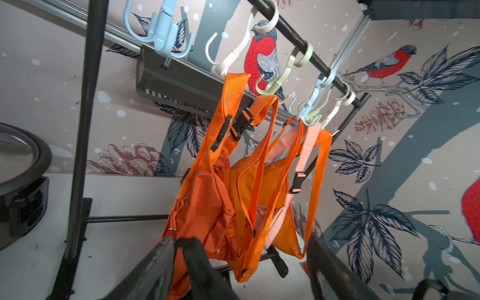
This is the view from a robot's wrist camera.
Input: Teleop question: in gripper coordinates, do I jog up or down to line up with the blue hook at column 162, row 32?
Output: up
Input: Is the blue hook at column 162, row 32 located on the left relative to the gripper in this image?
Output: yes
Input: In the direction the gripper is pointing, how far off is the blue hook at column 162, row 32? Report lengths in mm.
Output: 184 mm
